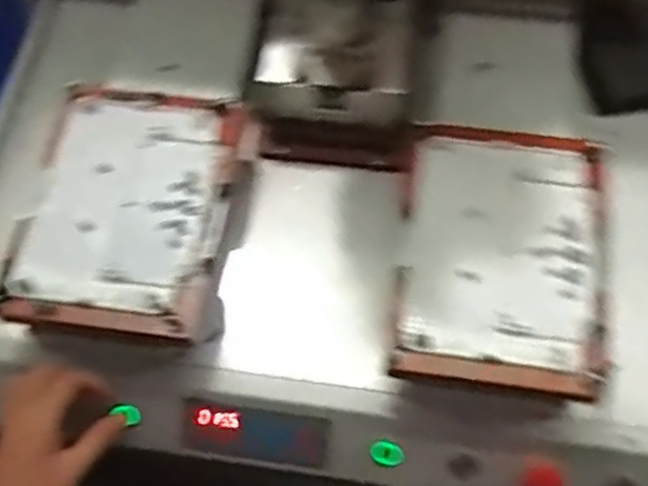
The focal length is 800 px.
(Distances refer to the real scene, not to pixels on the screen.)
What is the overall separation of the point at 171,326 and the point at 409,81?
0.315 metres

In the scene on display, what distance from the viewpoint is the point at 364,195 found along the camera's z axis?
0.715 m

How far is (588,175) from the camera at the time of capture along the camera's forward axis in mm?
645

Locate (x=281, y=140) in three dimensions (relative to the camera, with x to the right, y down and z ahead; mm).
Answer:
(-38, -92, 722)

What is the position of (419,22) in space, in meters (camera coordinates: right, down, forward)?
(0.093, -0.215, 0.785)

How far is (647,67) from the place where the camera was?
76.8cm

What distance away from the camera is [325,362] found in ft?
2.238

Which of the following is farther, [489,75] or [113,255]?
[489,75]

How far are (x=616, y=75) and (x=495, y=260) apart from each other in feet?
0.902

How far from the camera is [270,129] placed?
0.719 metres

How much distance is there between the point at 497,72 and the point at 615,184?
0.489ft

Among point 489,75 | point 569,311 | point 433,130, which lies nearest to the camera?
point 569,311

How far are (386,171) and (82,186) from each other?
26.4 centimetres

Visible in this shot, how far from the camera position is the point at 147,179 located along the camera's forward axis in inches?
25.09

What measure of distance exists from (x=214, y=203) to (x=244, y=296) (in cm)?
9.1

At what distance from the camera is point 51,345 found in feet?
2.048

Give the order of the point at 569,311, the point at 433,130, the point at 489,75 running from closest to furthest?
1. the point at 569,311
2. the point at 433,130
3. the point at 489,75

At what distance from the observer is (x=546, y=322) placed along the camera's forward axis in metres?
0.583

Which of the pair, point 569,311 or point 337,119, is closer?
point 569,311

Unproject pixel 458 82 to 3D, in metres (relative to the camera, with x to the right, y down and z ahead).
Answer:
(0.122, -0.146, 0.732)

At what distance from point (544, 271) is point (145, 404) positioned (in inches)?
12.88

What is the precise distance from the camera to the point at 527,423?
611 millimetres

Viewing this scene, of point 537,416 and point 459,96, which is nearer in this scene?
point 537,416
